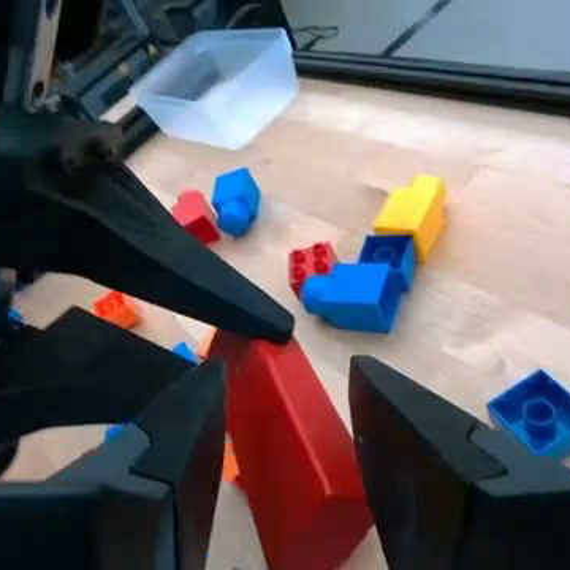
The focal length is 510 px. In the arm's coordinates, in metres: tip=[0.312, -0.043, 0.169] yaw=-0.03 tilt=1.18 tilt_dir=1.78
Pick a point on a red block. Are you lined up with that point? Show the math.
Red block: at (192, 211)
Going straight down, the gripper lands at: (306, 394)
Offset right in the picture ≈ -0.143 m
Offset up in the picture ≈ 0.304 m
Picture right, in the arm's axes = (cos(yaw), sin(yaw)) = (cos(-0.03), sin(-0.03)) = (1.000, -0.030)
Picture up, in the arm's axes = (-sin(yaw), cos(yaw)) = (0.030, 1.000)
Move = offset right × picture right + offset up × picture up = -0.143 × (1.000, -0.030) + 0.304 × (0.030, 1.000) = (-0.134, 0.308) m
New position = tip + move = (0.312, -0.043) + (-0.134, 0.308) = (0.178, 0.265) m
Distance to move = √((-0.134)² + 0.308²) = 0.336 m
Lined up (within 0.02 m)? 0.336 ≥ 0.02, so no
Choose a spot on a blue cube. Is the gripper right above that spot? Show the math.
Blue cube: at (537, 410)
Going straight down, the gripper lands at: (306, 394)
Offset right in the picture ≈ 0.051 m
Offset up in the picture ≈ 0.060 m, after correcting for the viewing angle (in raw pixels, the point is below the landing spot)
Picture right, in the arm's axes = (cos(yaw), sin(yaw)) = (cos(-0.03), sin(-0.03)) = (1.000, -0.030)
Picture up, in the arm's axes = (-sin(yaw), cos(yaw)) = (0.030, 1.000)
Move = offset right × picture right + offset up × picture up = 0.051 × (1.000, -0.030) + 0.060 × (0.030, 1.000) = (0.053, 0.058) m
New position = tip + move = (0.312, -0.043) + (0.053, 0.058) = (0.365, 0.015) m
Distance to move = √(0.053² + 0.058²) = 0.079 m
Lined up (within 0.02 m)? 0.079 ≥ 0.02, so no
